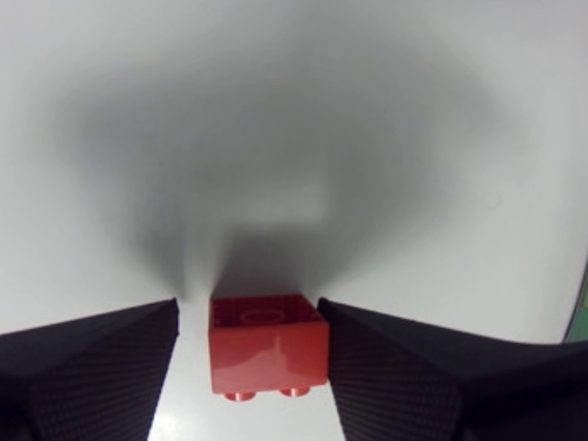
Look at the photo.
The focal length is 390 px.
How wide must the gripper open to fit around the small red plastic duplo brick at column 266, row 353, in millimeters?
34 millimeters
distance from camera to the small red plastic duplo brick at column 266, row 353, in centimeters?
10.5 centimeters
